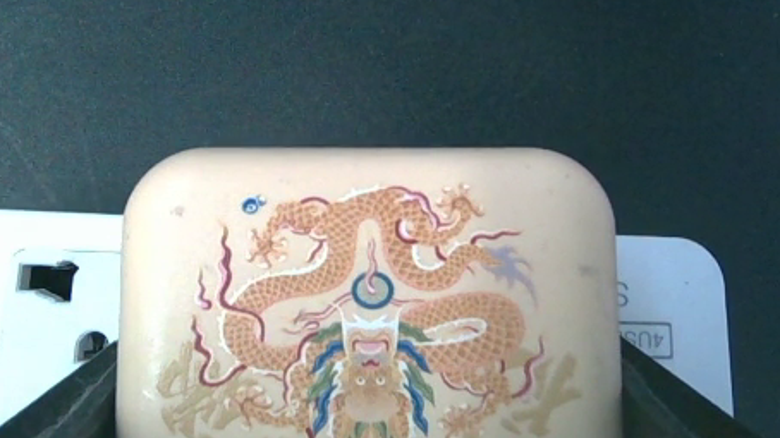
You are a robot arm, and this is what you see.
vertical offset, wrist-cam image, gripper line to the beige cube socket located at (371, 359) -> Up by 1.8 cm
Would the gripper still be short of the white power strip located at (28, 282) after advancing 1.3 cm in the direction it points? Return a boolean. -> True
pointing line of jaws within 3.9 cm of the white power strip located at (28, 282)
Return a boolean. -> False
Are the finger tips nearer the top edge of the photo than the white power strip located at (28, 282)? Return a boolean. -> False
